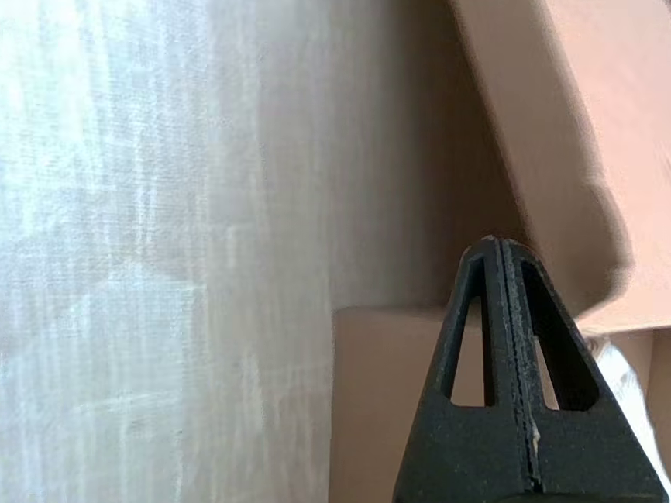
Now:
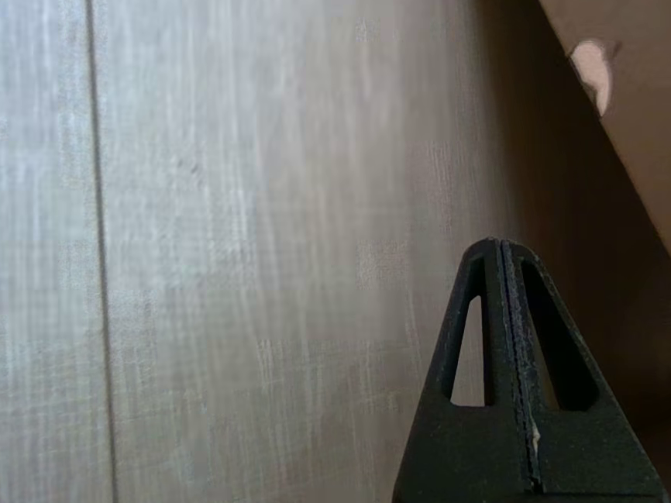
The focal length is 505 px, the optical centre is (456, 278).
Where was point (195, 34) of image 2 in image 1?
out of view
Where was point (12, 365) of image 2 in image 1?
out of view
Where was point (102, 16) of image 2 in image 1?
out of view
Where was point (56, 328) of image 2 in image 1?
out of view
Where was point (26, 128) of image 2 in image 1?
out of view
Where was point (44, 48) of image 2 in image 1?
out of view
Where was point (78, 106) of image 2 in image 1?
out of view
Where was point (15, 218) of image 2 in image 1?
out of view
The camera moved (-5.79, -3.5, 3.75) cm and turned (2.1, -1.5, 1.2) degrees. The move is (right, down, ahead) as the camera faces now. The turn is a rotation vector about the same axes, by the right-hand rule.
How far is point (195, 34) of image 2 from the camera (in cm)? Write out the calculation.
Match in image 1: out of view, so can't triangulate
Estimated depth ≈ 14.7 cm
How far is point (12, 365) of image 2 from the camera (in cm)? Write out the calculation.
Match in image 1: out of view, so can't triangulate
Estimated depth ≈ 11.5 cm
